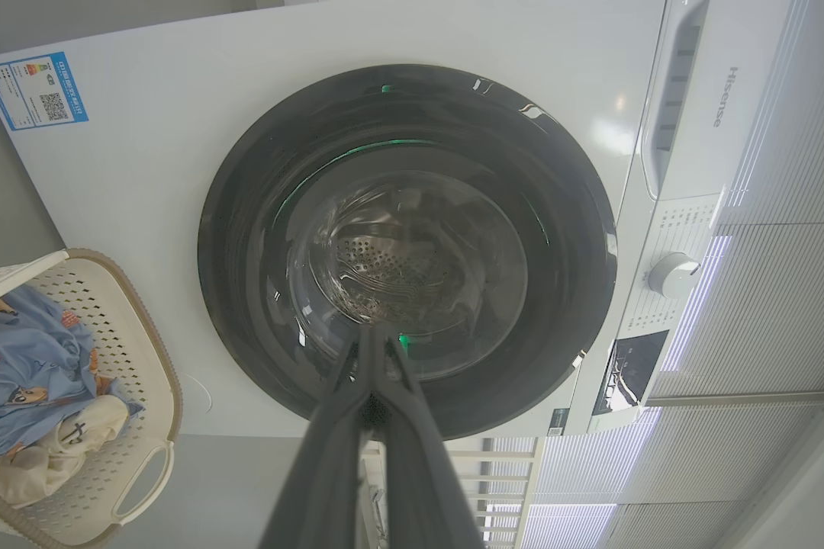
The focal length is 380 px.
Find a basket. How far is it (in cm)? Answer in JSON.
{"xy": [75, 519], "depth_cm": 39.9}
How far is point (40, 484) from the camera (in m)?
0.361
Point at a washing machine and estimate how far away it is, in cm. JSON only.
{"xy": [438, 168], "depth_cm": 40.1}
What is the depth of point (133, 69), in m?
0.361
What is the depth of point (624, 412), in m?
0.579
